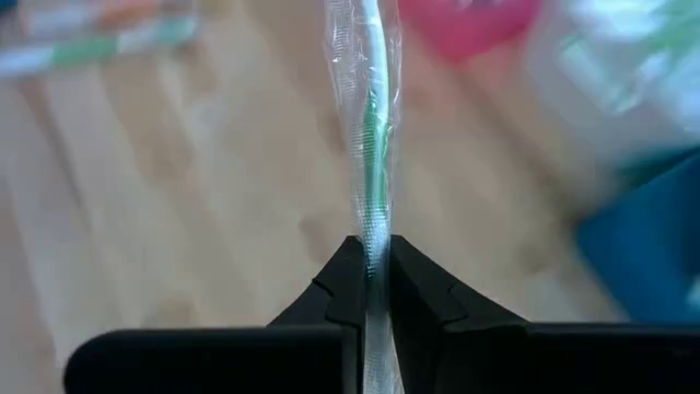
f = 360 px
> How far from the camera would you say the wrapped green toothbrush at pixel (373,120) is, in metres? Leave out the unit.
0.11
> Which lies at a shorter distance from the camera: pixel (55,146) or pixel (525,296)?
pixel (525,296)
> Would pixel (194,102) be farther from the viewpoint than pixel (626,129)?
yep
> Kindly provide the distance between pixel (55,146) and the wrapped green toothbrush at pixel (373,120). Report lengths in metres. Leave out the unit.
0.28
> Depth to pixel (287,270), please. Report lengths in metres. Leave out the unit.
0.24
